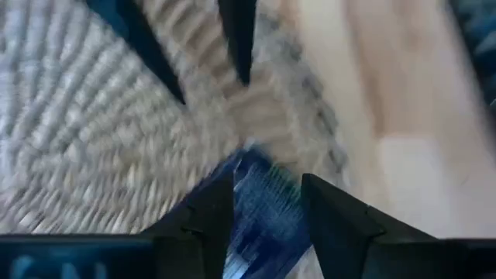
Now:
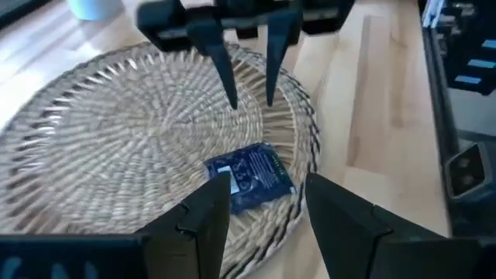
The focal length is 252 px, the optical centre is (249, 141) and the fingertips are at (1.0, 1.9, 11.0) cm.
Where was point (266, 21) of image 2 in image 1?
out of view
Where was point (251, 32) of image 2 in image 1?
out of view
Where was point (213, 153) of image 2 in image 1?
[155, 201]
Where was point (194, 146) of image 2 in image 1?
[108, 201]
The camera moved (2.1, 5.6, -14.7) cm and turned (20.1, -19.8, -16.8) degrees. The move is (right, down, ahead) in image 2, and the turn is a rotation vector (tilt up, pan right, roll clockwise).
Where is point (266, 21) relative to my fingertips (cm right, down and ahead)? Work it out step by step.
In image 1: out of view, so can't triangulate
Depth ≈ 22.8 cm
Right of the camera ≈ 1.6 cm
Down from the camera ≈ -11.0 cm
From the fingertips = (right, down, depth) - fingertips = (1.6, -11.0, 22.8) - (1.0, 1.9, 11.0) = (0.6, -12.9, 11.8) cm
If I closed now, would that point be between the fingertips? no
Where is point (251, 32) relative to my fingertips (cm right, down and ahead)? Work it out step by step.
In image 1: out of view, so can't triangulate
Depth ≈ 24.6 cm
Right of the camera ≈ 0.2 cm
Down from the camera ≈ -10.8 cm
From the fingertips = (right, down, depth) - fingertips = (0.2, -10.8, 24.6) - (1.0, 1.9, 11.0) = (-0.8, -12.7, 13.6) cm
If I closed now, would that point be between the fingertips? no
